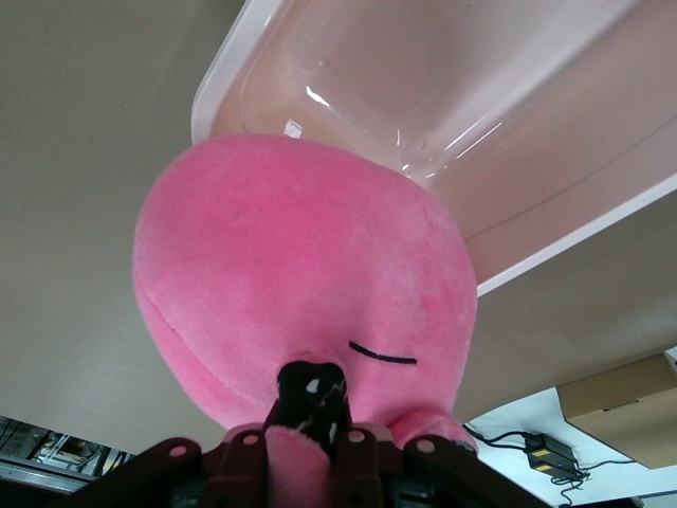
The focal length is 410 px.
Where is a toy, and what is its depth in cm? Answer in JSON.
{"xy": [286, 251], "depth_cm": 17.1}
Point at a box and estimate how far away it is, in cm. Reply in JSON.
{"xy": [624, 406], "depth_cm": 58.6}
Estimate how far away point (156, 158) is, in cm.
40.7
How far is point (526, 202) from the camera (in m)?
0.303
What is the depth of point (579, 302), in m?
0.516
